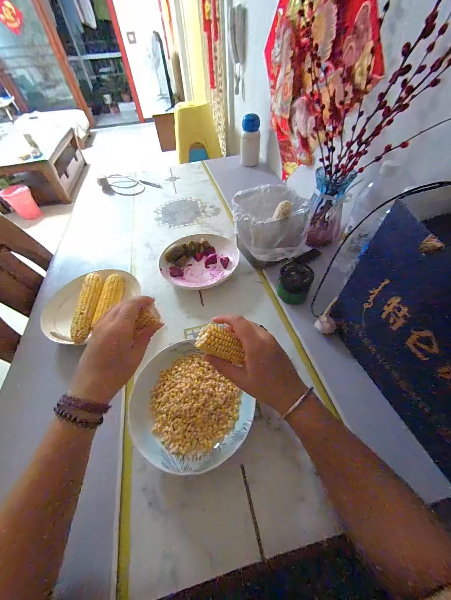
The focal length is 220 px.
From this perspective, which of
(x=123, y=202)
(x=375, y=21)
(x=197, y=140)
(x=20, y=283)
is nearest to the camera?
(x=375, y=21)

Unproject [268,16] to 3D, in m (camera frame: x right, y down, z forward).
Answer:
(0.152, -0.991, 0.758)

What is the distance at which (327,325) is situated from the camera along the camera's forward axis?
1.397ft

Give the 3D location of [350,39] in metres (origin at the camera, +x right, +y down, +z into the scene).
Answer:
(0.268, -0.560, 0.465)

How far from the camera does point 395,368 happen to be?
1.005 feet

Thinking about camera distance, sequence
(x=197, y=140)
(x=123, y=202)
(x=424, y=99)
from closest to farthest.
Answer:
(x=424, y=99)
(x=123, y=202)
(x=197, y=140)

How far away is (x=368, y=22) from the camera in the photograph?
1.422ft

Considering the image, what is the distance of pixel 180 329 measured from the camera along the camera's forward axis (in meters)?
0.473

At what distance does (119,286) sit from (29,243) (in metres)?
0.369

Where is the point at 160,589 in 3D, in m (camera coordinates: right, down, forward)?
(-0.073, 0.329, 0.252)

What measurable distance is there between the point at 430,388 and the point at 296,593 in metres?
0.274

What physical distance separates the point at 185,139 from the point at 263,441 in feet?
5.240

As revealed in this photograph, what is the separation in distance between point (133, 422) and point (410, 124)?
69.3 centimetres

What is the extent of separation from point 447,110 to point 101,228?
2.835ft

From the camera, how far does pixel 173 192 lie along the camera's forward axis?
2.916ft

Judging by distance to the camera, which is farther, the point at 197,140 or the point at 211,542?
the point at 197,140

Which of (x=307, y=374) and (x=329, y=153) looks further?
(x=329, y=153)

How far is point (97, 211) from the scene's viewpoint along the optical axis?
0.806 meters

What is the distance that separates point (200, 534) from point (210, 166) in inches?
47.17

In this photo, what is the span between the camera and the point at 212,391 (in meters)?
0.360

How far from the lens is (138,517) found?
289mm

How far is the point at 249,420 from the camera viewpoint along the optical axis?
0.323 meters

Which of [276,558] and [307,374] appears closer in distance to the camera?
[276,558]
